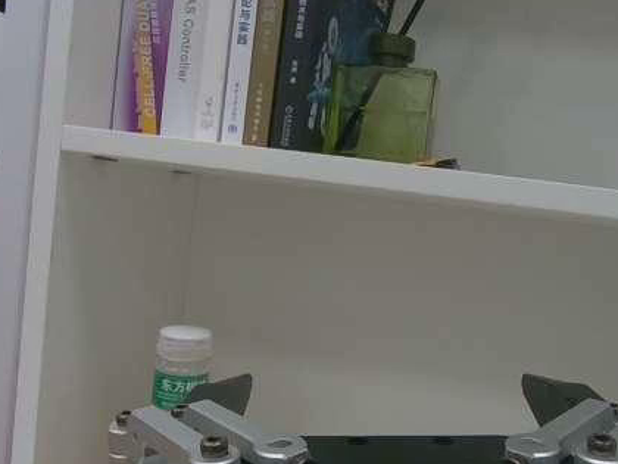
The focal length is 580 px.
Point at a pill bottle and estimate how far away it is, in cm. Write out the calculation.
Pixel: (181, 366)
Opposite edges: (156, 366), (207, 369)
Size in the image = √((207 - 156)² + (369 - 366)²) = 51 px
True size ≈ 3.8 cm
Distance from the camera = focal length · true size / size in the image = 580 · 3.8 / 51 = 43.2 cm
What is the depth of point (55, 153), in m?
0.414
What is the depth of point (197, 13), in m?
0.453
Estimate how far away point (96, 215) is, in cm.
46.7
